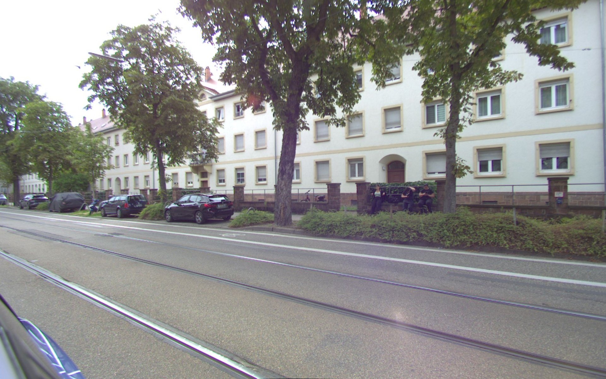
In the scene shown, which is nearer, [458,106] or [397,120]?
[458,106]

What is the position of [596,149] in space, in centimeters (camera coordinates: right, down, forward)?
(1363, -174, 1438)

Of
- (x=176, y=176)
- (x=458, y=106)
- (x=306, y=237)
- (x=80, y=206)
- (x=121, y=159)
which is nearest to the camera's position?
(x=458, y=106)

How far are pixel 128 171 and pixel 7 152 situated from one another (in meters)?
12.5

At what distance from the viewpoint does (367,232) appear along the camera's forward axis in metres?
9.44

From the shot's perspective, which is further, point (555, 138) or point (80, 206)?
point (80, 206)

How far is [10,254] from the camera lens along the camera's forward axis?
7750 mm

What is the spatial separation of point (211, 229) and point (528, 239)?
10.5 meters

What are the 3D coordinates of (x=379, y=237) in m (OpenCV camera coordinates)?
(2.34, 1.38, 9.10)

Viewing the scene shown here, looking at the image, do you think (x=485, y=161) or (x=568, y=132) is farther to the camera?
(x=485, y=161)

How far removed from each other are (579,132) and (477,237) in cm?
1177

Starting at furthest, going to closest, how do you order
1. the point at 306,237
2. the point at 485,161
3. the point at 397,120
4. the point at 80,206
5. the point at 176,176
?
the point at 176,176 > the point at 80,206 > the point at 397,120 > the point at 485,161 > the point at 306,237

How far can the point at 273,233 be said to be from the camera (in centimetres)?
1092

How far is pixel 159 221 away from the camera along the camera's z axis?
17.0 metres

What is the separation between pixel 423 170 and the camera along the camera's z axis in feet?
62.4

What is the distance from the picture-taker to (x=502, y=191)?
16.6 m

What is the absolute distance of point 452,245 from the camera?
25.9 ft

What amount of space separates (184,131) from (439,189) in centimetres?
1275

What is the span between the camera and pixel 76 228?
1323 cm

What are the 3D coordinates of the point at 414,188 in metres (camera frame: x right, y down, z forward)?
(4.91, -0.01, 13.29)

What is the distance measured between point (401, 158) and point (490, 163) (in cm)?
491

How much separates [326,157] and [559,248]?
1711 centimetres

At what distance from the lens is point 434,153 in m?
18.7
